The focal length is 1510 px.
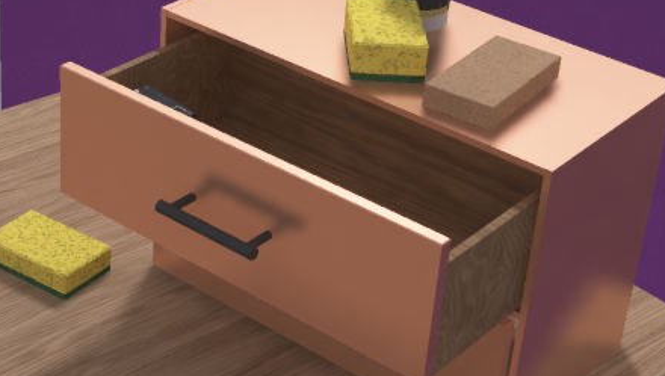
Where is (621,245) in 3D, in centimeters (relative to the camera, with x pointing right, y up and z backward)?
(26.2, -5.2, -138.4)

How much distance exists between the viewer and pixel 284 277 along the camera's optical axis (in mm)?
1218

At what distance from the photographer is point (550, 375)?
4.466 feet

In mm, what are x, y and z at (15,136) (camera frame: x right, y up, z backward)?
(-366, 59, -1737)

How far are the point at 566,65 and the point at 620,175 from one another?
11.5 cm

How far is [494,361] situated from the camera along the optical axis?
50.59 inches

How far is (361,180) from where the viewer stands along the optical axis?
4.670ft

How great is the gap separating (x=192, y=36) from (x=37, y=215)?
10.64 inches

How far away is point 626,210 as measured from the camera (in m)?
1.360

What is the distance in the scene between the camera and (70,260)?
1.479 meters

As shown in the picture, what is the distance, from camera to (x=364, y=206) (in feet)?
3.735

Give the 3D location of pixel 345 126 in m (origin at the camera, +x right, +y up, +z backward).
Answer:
(0.012, 0.058, -1.420)

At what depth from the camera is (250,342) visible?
1.440 meters

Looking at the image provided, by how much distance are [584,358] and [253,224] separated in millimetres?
379

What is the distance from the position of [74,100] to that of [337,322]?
309mm

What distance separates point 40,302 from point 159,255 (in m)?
0.128

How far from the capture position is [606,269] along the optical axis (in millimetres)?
1376
